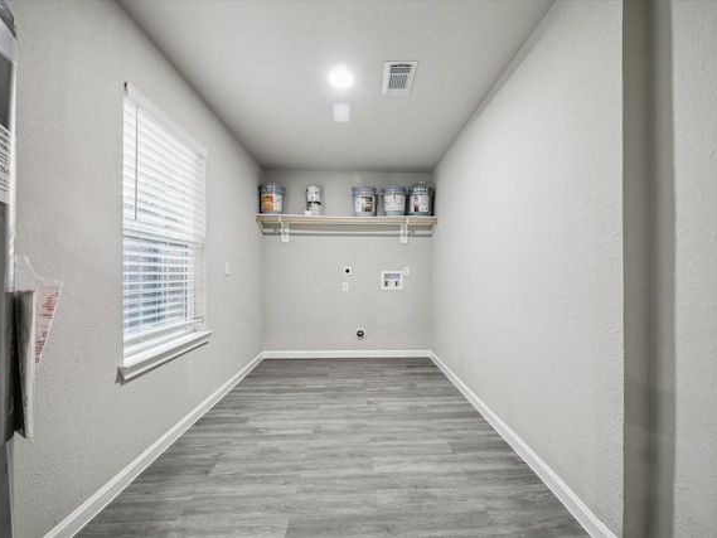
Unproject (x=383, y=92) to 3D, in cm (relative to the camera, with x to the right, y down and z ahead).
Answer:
(18, -123, 219)

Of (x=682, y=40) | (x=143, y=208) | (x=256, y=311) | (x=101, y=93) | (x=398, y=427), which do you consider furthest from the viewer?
(x=256, y=311)

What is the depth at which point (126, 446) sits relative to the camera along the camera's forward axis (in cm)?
160

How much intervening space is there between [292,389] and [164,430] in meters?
1.11

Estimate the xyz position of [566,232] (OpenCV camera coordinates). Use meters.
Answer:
(0.95, -0.17, 1.41)

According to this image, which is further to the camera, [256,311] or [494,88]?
[256,311]

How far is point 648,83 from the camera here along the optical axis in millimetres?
1083

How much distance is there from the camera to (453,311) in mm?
3075

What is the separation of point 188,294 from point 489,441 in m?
2.27

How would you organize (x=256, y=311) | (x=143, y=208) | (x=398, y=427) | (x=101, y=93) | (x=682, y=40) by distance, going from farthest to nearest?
(x=256, y=311)
(x=398, y=427)
(x=143, y=208)
(x=101, y=93)
(x=682, y=40)

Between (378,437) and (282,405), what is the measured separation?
0.90 meters

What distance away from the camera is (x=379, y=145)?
3.12 m

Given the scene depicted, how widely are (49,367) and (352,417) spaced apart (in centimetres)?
170

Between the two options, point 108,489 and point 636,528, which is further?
point 108,489

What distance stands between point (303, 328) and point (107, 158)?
280 centimetres

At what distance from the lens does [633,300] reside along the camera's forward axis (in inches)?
43.0

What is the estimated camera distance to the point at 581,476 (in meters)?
1.31

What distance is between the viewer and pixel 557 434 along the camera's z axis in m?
1.47

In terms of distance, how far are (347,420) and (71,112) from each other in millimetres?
2228

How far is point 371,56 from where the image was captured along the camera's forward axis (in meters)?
1.83

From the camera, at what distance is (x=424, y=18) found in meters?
1.55

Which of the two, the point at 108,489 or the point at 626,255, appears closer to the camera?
the point at 626,255

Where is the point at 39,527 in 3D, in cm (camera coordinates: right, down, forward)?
(-114, 93, 116)
